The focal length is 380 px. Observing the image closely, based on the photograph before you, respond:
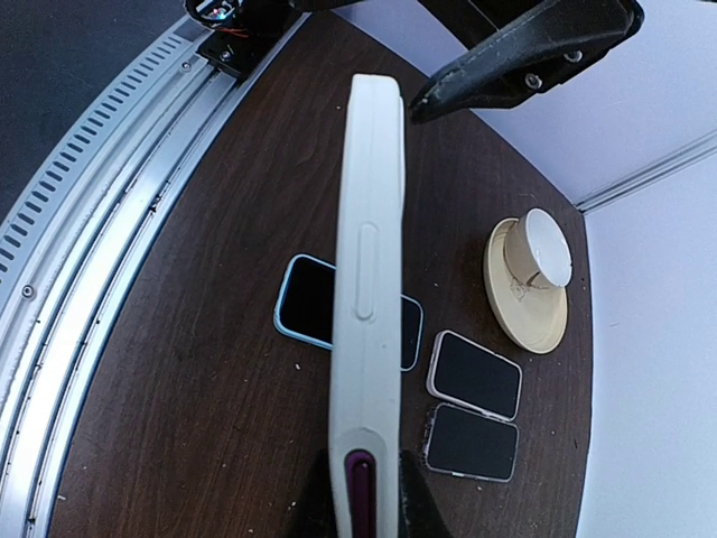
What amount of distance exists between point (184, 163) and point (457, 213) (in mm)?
346

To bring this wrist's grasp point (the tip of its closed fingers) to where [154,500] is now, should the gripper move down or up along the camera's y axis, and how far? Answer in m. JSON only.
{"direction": "down", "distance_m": 0.121}

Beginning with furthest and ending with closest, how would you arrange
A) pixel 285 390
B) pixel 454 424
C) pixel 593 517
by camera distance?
pixel 593 517 → pixel 454 424 → pixel 285 390

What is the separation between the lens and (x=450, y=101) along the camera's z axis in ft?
0.293

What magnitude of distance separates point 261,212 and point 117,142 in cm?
15.5

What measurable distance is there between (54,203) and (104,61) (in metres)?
0.168

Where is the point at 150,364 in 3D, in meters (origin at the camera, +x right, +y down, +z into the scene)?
(-0.163, 0.075, 0.252)

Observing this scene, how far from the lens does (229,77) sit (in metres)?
0.367

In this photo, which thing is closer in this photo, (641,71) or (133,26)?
(133,26)

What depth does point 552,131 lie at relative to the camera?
2.191 ft

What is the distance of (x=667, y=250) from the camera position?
58.0 centimetres

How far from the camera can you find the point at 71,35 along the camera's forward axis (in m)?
0.270

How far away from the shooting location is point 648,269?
605mm

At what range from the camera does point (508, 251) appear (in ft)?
1.641

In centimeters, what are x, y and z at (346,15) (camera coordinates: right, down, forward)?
(-2.9, -42.2, 54.3)

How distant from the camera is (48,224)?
0.231 meters

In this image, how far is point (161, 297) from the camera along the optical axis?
0.894 ft

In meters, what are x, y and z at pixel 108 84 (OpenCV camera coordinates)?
(-0.252, -0.179, 0.286)

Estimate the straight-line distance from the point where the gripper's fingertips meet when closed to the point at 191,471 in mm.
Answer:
225

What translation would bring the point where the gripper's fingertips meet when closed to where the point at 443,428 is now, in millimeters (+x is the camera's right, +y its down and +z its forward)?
(81, 115, 276)

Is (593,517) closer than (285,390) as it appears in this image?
No

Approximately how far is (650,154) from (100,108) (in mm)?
938

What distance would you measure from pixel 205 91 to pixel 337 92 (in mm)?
173

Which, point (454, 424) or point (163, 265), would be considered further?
point (454, 424)

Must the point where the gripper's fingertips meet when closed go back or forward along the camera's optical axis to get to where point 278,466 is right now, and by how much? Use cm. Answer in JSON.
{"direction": "forward", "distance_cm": 18.7}

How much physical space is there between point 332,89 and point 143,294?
1.100ft

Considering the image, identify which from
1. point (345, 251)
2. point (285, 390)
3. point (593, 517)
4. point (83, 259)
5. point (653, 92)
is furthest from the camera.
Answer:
point (653, 92)
